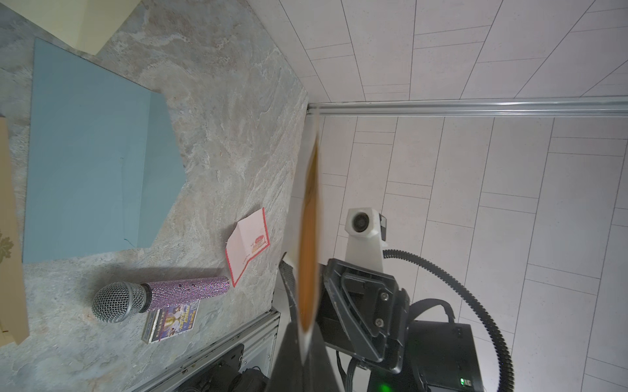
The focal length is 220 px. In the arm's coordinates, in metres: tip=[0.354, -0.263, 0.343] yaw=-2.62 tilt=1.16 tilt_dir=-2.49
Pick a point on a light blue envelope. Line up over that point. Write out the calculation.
Light blue envelope: at (105, 180)
Going straight down, the gripper lands at: (9, 214)
Gap right in the image: about 0.084 m
Gap up in the image: about 0.014 m
Image right, in the arm's axes = (cos(yaw), sin(yaw)) = (cos(-2.62), sin(-2.62)) = (-0.867, -0.498)
Image up, in the arm's axes = (-sin(yaw), cos(yaw)) = (0.498, -0.867)
Move = gap right * image right + gap up * image up = 0.084 * (-0.867, -0.498) + 0.014 * (0.498, -0.867) = (-0.066, -0.054) m
Goal = tip + move = (0.354, -0.263) + (-0.066, -0.054) = (0.288, -0.317) m
Length of the move = sqrt((-0.066)^2 + (-0.054)^2) = 0.085 m
Lined up already (within 0.02 m)? 0.085 >= 0.02, so no
